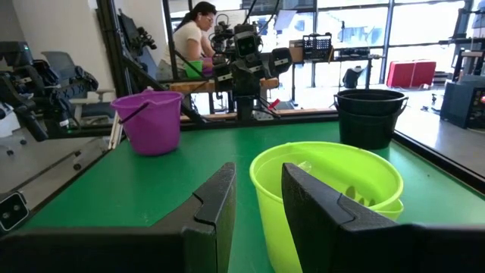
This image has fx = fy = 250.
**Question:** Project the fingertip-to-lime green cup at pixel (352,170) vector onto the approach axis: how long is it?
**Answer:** 171 millimeters

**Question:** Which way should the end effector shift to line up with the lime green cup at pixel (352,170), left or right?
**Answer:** Right

